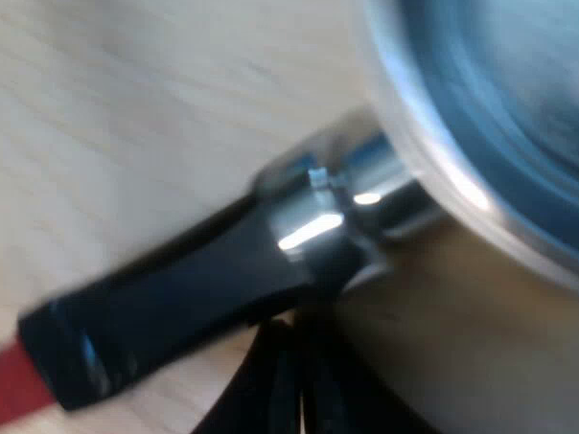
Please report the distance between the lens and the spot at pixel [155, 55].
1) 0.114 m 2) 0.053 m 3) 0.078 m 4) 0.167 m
1
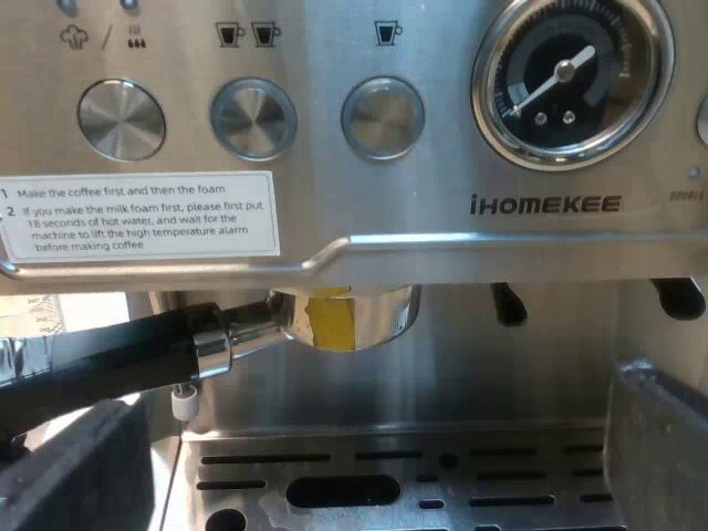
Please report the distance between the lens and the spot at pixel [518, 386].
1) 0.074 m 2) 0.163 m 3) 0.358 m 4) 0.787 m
3
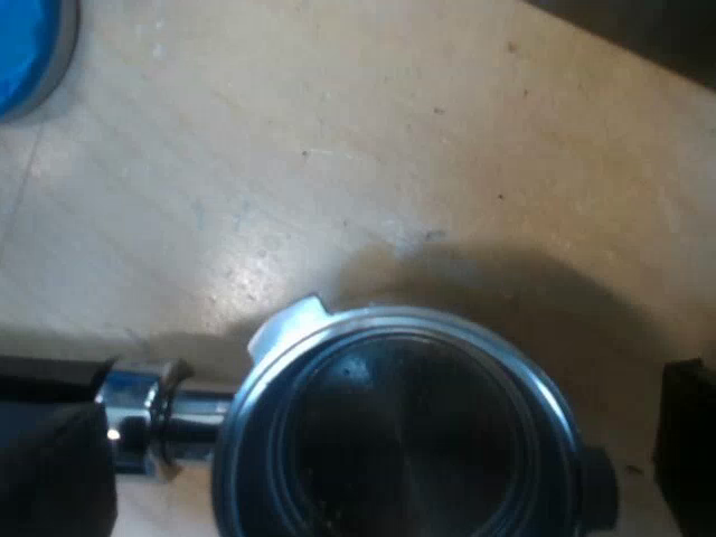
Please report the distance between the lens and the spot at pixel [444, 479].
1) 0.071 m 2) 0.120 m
2
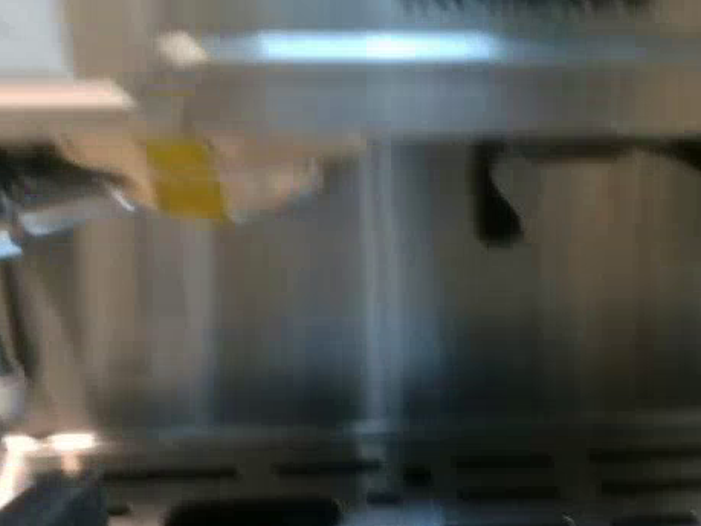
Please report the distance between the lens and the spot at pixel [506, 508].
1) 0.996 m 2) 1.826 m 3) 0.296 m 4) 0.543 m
3
